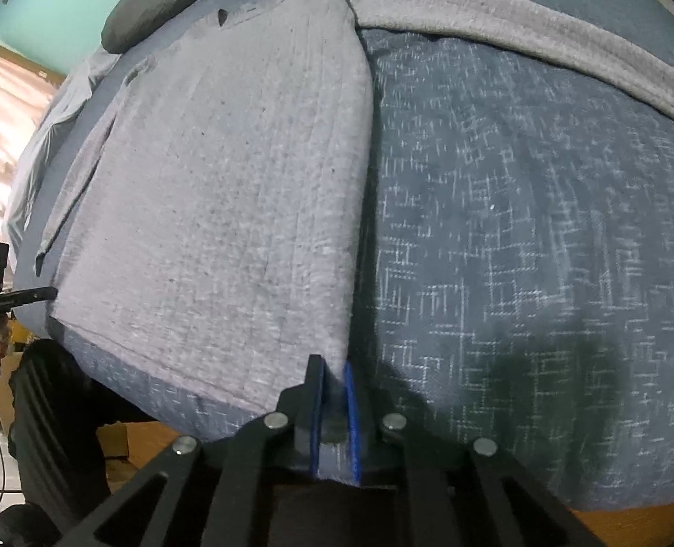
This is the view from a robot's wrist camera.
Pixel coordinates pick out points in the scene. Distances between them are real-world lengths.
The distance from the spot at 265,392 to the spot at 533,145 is 8 inches.
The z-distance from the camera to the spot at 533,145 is 5 inches.
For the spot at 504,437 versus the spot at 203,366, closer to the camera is the spot at 504,437.
